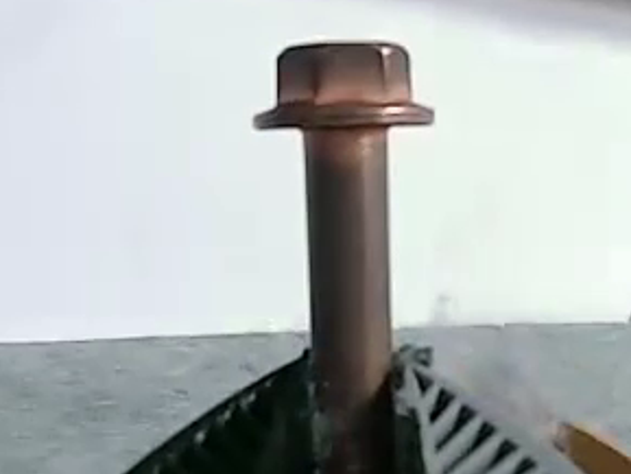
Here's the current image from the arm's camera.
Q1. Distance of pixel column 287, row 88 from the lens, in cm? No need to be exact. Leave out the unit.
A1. 12

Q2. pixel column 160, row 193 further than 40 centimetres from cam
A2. Yes.

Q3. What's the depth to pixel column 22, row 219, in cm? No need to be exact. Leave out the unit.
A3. 55

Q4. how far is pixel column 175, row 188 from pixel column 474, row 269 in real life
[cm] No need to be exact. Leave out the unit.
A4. 25

